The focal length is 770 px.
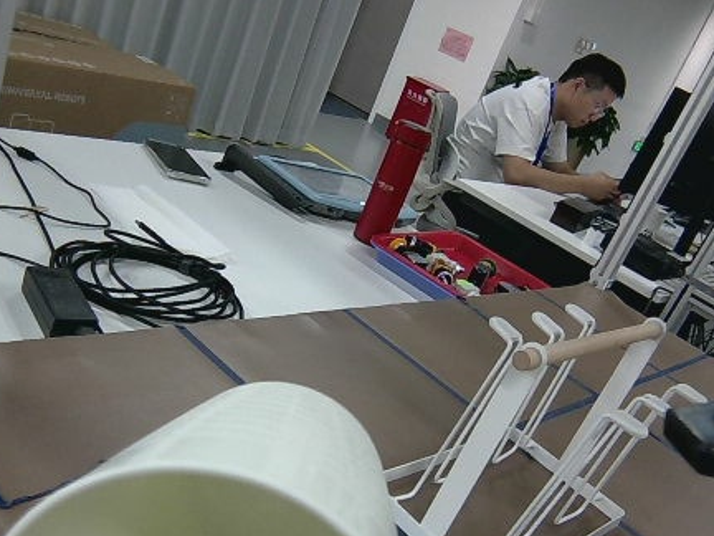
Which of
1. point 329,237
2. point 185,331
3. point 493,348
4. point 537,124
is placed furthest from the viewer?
point 537,124

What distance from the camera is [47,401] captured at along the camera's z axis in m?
0.539

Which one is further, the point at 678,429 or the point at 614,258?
the point at 614,258

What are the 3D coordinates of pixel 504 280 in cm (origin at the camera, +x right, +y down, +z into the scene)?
(27.3, 2.3, 142.1)

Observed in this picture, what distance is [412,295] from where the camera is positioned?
4.055 feet

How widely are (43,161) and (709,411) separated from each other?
105.8 cm

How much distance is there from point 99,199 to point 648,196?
2.946ft

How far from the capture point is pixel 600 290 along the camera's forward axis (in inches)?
54.92

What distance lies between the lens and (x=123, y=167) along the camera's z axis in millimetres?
1265

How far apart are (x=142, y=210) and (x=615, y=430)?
757 mm

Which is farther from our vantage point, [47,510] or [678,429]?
[678,429]

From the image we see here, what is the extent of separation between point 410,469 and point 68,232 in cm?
57.6

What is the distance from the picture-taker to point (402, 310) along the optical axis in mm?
956

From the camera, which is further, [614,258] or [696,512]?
[614,258]

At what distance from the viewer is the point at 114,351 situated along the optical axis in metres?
0.631

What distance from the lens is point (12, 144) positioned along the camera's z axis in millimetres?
1171

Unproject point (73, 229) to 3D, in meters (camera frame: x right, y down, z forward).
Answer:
(-0.364, -0.050, 0.988)

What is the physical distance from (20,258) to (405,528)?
1.825 feet

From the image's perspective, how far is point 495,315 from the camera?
107.5 centimetres

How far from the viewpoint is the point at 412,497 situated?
593 mm

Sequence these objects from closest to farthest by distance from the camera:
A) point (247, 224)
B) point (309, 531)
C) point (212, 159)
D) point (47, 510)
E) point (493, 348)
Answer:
point (47, 510) → point (309, 531) → point (493, 348) → point (247, 224) → point (212, 159)

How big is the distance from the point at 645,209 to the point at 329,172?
623 millimetres

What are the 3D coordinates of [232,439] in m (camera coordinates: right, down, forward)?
(-0.023, 0.032, 0.142)
